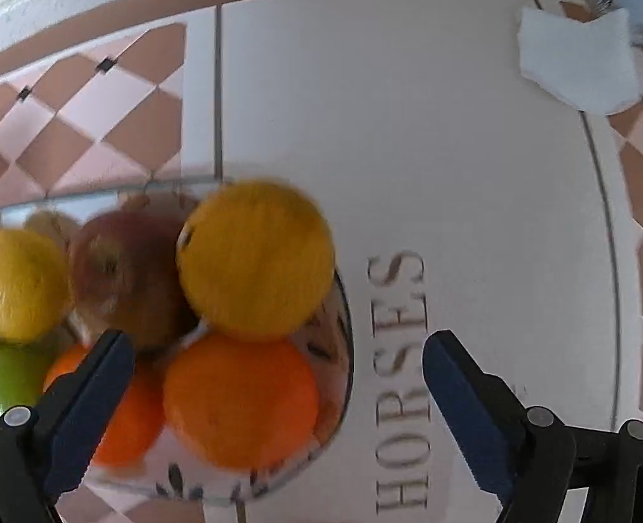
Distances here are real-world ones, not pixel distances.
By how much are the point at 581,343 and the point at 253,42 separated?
10.50 inches

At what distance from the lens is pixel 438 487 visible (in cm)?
18.5

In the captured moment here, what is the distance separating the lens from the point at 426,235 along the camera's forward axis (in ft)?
0.648

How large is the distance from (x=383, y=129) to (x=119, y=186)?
158 millimetres

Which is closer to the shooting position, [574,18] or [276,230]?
[276,230]

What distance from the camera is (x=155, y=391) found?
0.536ft

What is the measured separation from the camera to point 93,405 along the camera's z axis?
0.081 meters

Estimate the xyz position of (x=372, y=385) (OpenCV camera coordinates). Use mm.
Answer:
(27, 63, 192)

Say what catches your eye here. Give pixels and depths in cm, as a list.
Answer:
- big orange (242,402): 13.7 cm

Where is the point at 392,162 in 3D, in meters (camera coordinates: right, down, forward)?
(0.039, -0.052, 0.202)

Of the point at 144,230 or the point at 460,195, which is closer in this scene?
the point at 144,230

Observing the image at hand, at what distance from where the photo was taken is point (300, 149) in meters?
0.205

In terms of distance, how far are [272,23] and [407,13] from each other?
88 millimetres

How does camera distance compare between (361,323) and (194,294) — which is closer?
(194,294)

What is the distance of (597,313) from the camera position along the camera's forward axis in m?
0.188

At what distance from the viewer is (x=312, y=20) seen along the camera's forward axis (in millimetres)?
212

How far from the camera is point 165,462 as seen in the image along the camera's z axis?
6.94 inches

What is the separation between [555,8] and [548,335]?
225 millimetres
